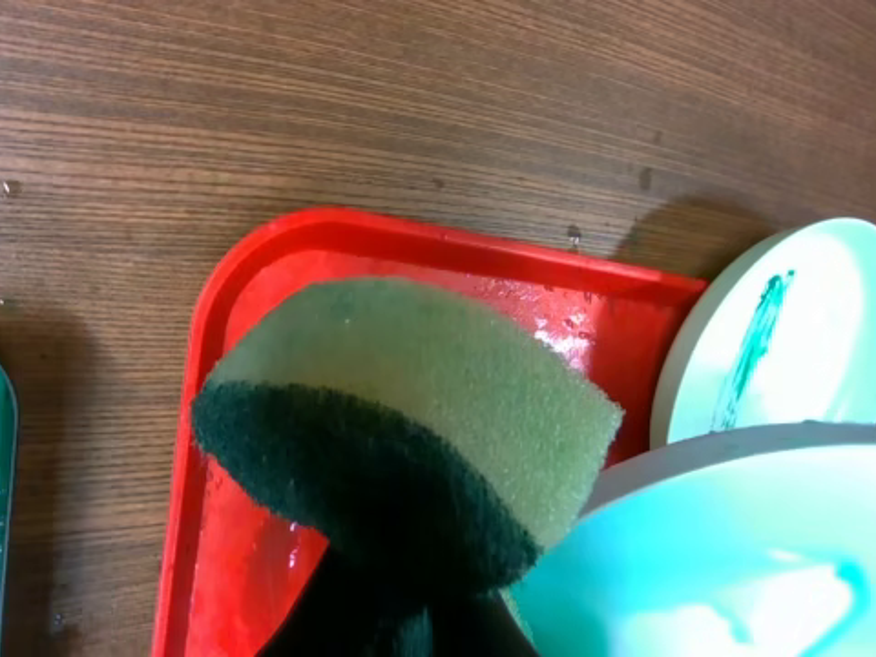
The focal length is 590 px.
Quick one: is the sponge under 20 mm wide?
a: Yes
b: No
Answer: b
Between the tray seen at (604, 309) and the sponge, which is at greater depth?
a: the sponge
b: the tray
Answer: b
